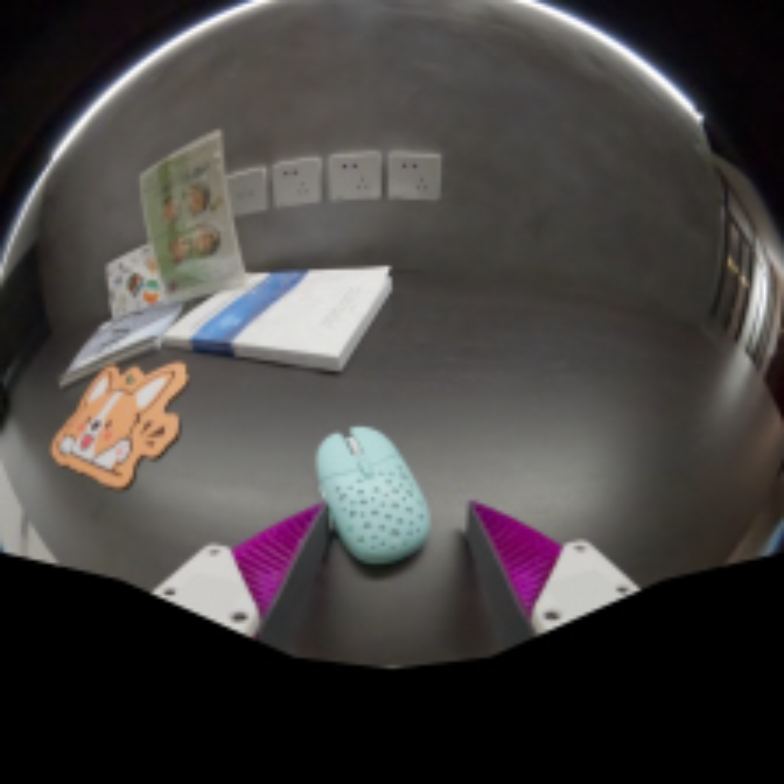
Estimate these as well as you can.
Q: The small teal mouse — depth?
[1] 0.156 meters
[2] 0.079 meters
[3] 0.611 meters
[4] 0.309 meters
A: 1
Q: Any idea how wide the small teal mouse is?
[1] 0.105 meters
[2] 0.049 meters
A: 2
